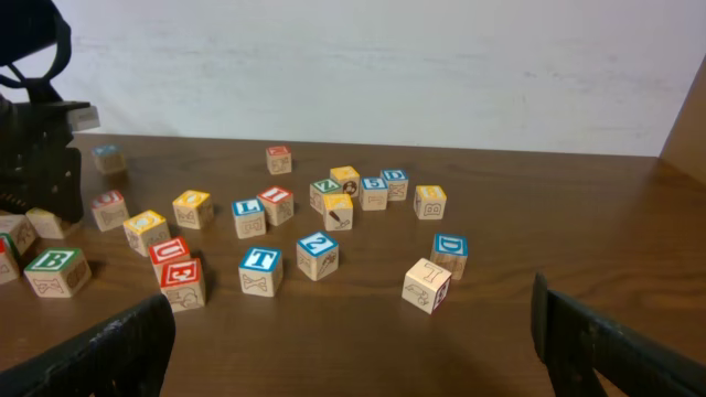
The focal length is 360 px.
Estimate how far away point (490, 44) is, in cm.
54.9
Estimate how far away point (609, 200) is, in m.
0.502
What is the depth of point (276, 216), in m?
0.403
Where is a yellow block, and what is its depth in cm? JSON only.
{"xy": [337, 202], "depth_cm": 40.1}
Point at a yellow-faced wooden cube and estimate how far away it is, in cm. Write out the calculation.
Pixel: (146, 226)
Edge pixels: (129, 242), (166, 223)
Apparent size = √((166 − 129)² + (242 − 223)²) = 42 px
True size ≈ 3.8 cm
Depth = focal length × true size ÷ apparent size = 360 × 3.8 ÷ 42 = 32.6 cm
